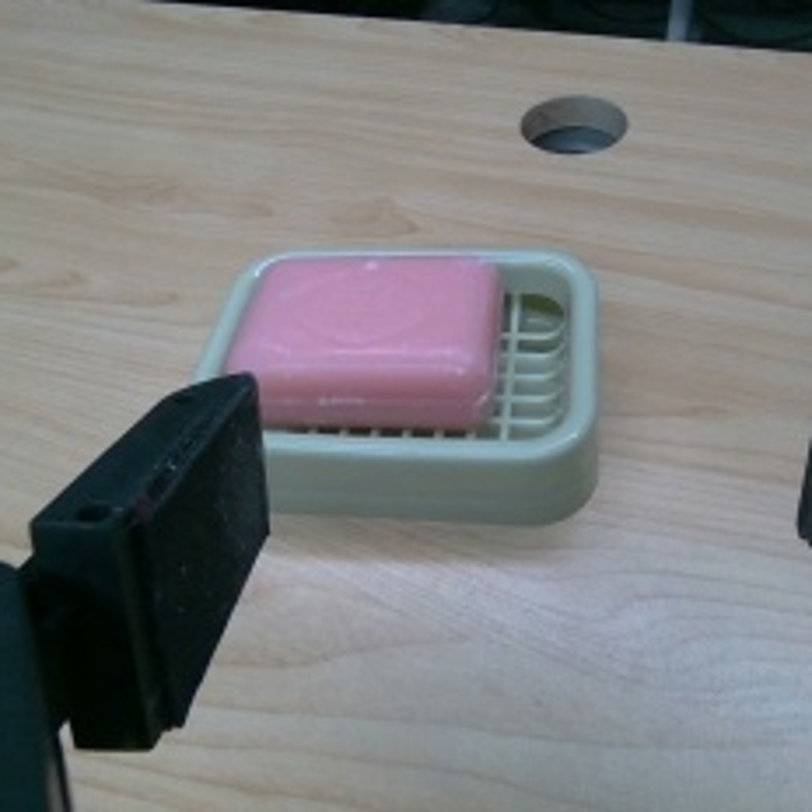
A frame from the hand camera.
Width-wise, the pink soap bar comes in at 7.7 cm.
